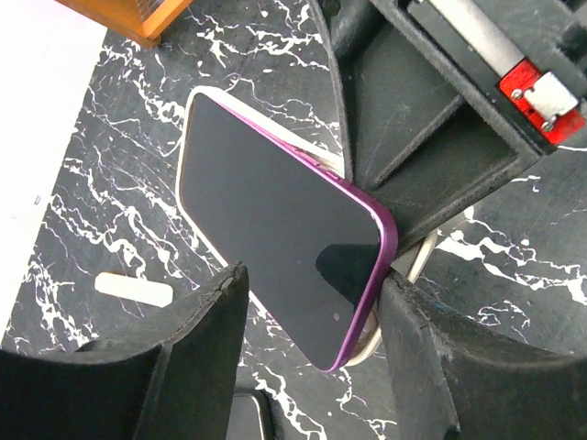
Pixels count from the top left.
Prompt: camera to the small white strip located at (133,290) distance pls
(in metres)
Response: 0.442 metres

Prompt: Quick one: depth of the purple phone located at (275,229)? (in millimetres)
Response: 164 millimetres

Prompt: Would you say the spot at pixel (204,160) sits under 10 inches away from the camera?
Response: yes

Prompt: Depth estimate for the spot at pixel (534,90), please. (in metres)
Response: 0.081 metres

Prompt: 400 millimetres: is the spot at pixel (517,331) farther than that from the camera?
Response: no

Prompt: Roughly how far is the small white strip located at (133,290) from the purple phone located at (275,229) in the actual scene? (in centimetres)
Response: 33.2 centimetres

